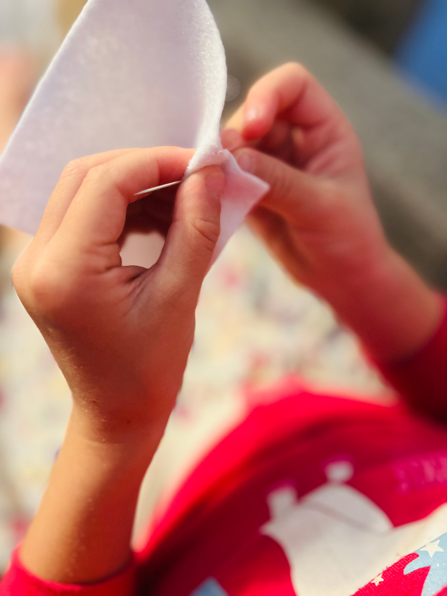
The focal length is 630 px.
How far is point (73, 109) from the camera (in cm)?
29.6
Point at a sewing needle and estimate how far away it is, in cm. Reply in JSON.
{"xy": [157, 188], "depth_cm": 25.0}
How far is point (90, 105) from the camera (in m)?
0.298
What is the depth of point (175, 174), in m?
0.260
